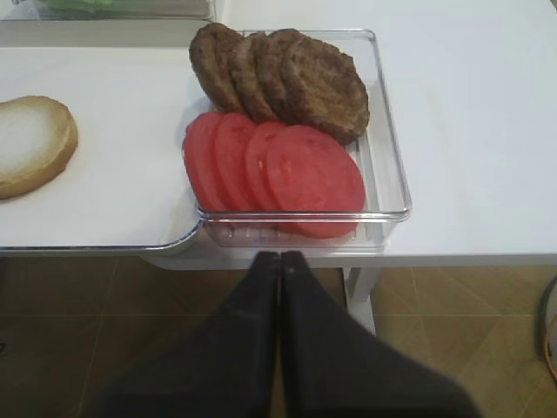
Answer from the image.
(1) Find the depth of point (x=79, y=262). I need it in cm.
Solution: 114.9 cm.
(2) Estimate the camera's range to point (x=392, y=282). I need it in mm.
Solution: 1091 mm.
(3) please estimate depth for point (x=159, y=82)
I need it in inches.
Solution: 15.6 in.
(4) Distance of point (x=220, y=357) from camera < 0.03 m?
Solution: No.
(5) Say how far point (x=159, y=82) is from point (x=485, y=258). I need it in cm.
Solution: 31.0 cm.
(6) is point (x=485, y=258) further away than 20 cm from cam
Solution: Yes.
